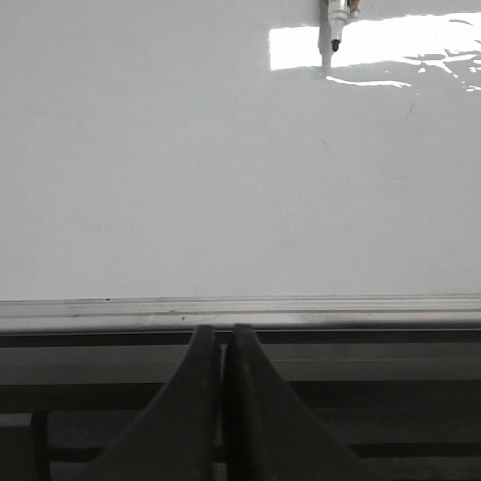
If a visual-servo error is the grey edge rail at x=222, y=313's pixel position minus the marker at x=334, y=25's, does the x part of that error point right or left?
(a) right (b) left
(b)
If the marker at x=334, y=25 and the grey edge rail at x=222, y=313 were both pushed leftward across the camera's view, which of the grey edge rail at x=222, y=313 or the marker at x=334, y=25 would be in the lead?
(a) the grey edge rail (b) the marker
(a)
